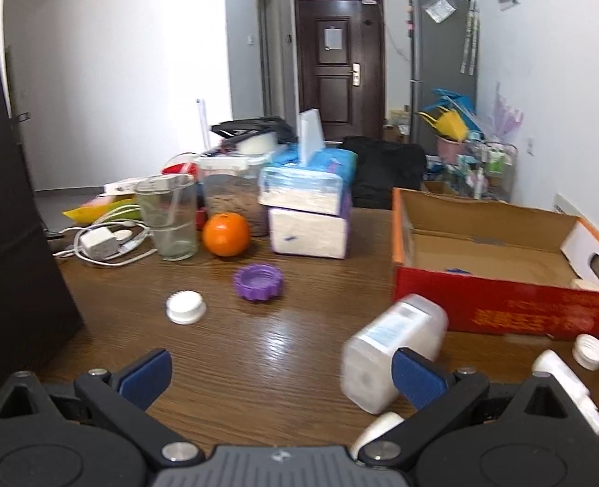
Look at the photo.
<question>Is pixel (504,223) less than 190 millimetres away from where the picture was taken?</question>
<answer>No</answer>
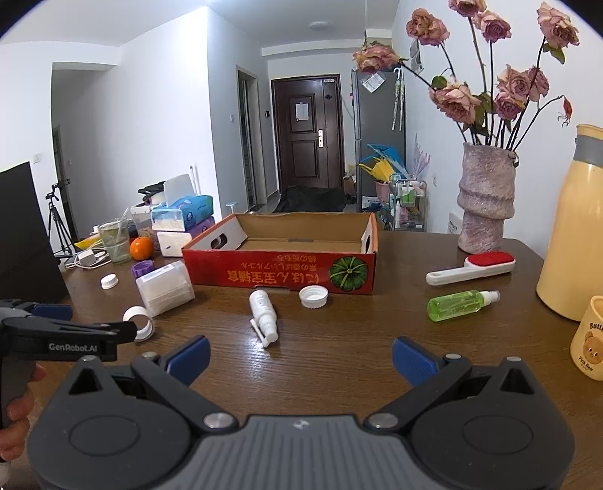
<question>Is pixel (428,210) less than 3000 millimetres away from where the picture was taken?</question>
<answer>Yes</answer>
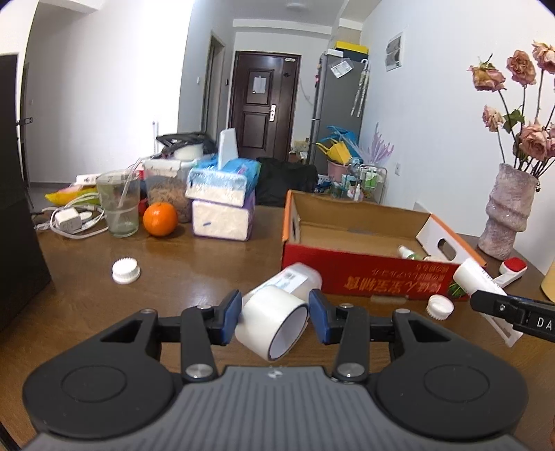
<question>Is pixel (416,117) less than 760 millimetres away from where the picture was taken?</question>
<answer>No</answer>
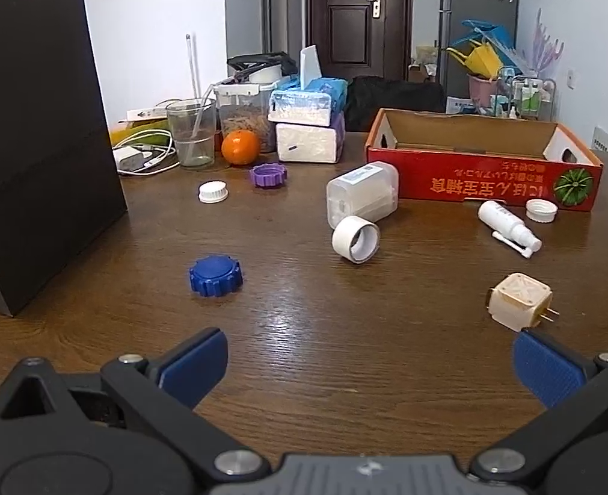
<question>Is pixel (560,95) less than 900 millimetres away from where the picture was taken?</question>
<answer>No</answer>
